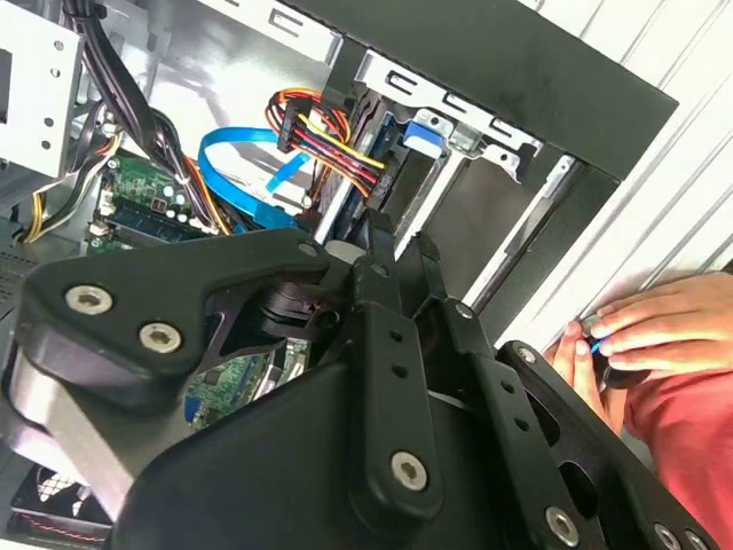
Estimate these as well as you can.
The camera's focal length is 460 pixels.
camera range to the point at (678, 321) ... 39.1 cm
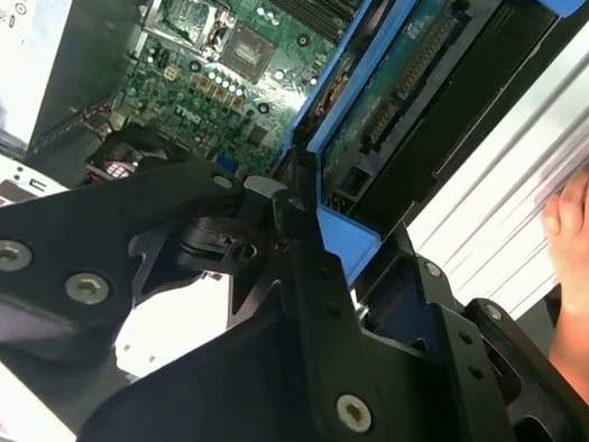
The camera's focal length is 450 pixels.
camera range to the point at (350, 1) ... 37.5 cm
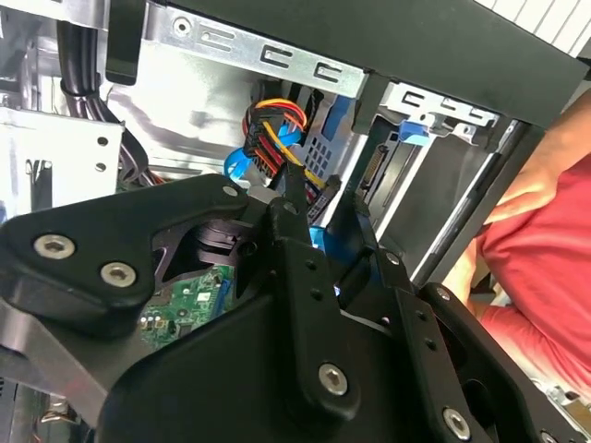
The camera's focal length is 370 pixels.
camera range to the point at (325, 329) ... 7.3 cm
